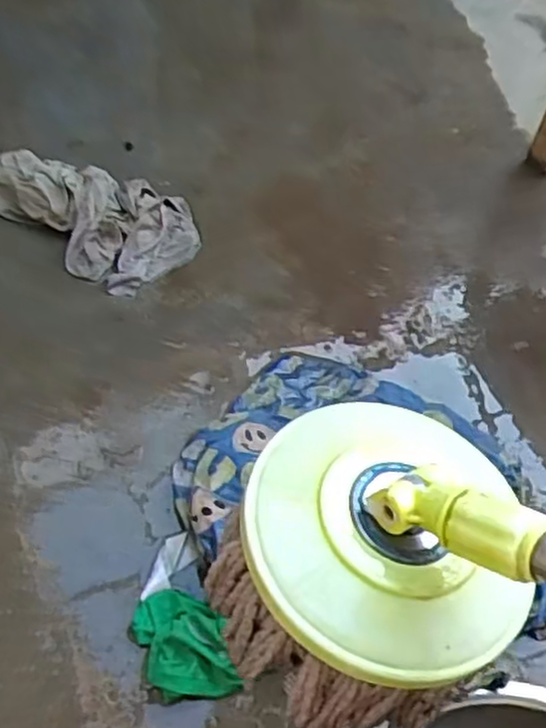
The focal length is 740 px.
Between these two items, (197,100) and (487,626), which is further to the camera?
(197,100)

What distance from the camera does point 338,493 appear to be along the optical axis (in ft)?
1.277

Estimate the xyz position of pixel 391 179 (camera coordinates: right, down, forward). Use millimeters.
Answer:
(172, -269, 1089)

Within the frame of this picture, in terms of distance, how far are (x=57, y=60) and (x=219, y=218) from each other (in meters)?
0.383

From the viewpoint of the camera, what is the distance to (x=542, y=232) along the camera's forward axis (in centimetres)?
105.2

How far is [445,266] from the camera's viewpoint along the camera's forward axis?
38.84 inches

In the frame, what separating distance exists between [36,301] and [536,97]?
0.905m

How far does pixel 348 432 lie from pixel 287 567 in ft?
0.312

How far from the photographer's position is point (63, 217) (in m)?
0.957

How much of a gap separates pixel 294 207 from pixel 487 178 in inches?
11.90

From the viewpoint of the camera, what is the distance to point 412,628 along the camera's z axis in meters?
0.351

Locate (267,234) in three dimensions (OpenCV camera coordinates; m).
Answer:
(-0.007, -0.174, 1.000)

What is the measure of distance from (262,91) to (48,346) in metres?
0.578

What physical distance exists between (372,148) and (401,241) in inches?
7.29

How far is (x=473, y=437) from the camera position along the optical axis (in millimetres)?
806

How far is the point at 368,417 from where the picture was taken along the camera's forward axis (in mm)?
437

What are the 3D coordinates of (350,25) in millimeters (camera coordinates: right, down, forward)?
(138, -604, 1342)

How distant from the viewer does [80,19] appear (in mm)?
1218

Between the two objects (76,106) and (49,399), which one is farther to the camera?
(76,106)

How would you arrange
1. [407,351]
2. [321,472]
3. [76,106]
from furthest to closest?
[76,106] > [407,351] > [321,472]

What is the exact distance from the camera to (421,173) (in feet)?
3.623

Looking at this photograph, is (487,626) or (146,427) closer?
(487,626)

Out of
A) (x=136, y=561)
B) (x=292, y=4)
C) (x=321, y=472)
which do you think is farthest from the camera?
(x=292, y=4)
